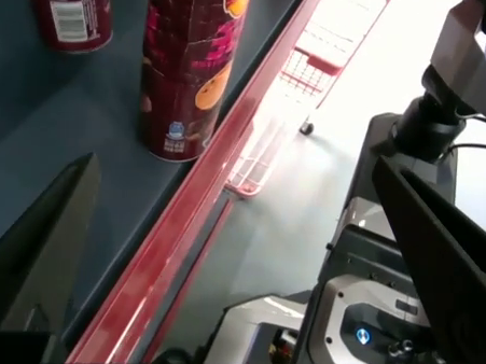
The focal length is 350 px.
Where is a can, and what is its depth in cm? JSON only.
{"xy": [196, 10], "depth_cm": 19.5}
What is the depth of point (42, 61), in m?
0.339
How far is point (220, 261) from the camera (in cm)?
126.6
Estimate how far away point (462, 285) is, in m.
0.084
